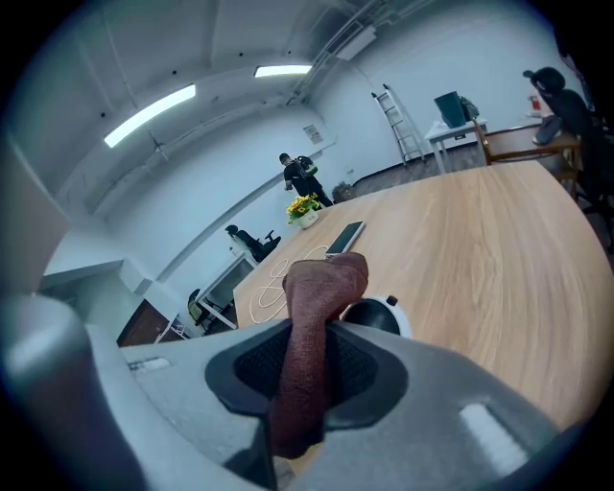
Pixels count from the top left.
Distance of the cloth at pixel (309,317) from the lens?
The cloth at pixel (309,317) sits about 3.3 in away.
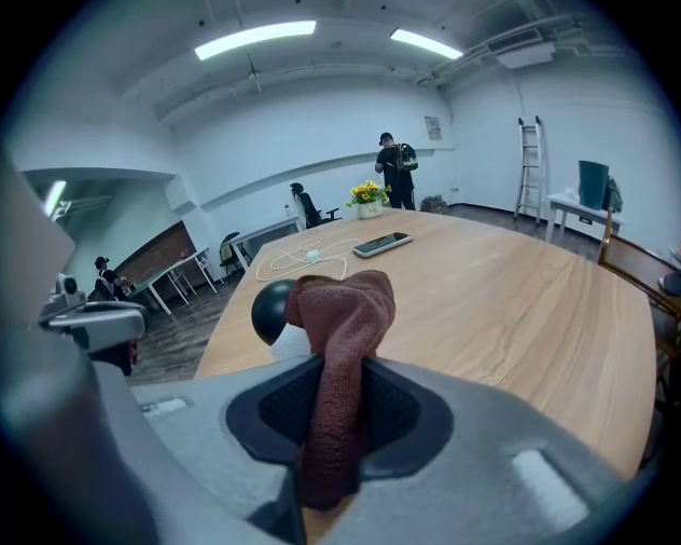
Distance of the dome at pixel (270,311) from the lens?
The dome at pixel (270,311) sits about 4.5 in away.
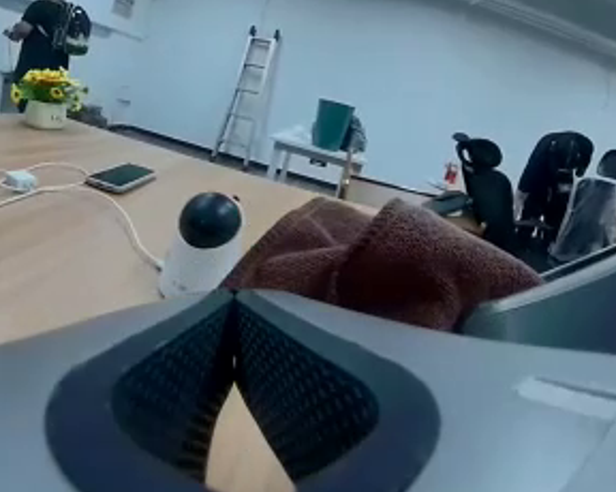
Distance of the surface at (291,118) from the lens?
The surface at (291,118) sits about 153.3 in away.
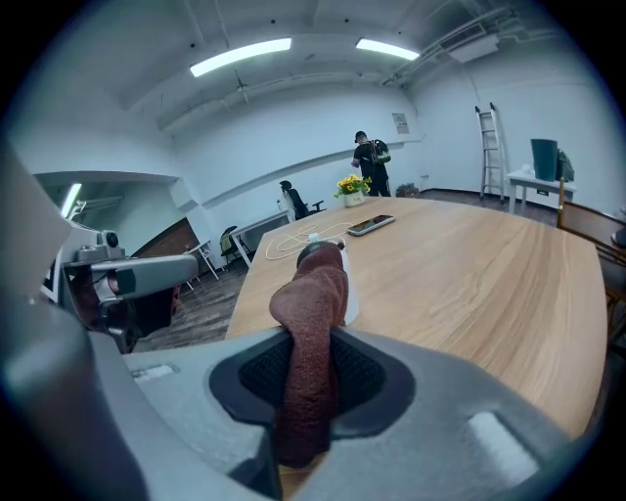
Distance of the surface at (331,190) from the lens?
The surface at (331,190) sits about 113.9 in away.
